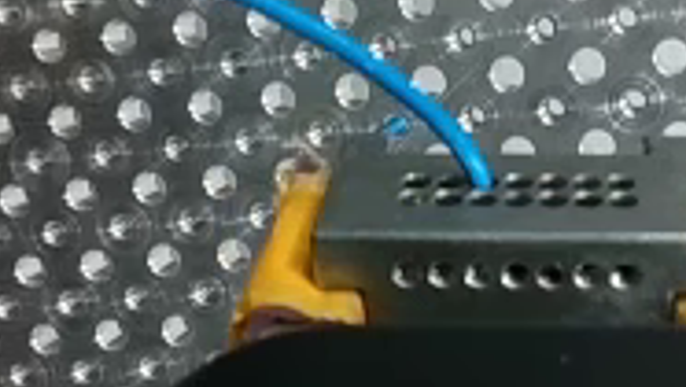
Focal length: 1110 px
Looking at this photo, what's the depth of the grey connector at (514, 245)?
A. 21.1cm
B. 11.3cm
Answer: B
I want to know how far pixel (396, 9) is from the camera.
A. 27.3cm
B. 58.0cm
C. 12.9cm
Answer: A
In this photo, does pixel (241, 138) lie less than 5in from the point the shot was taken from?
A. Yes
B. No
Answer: B
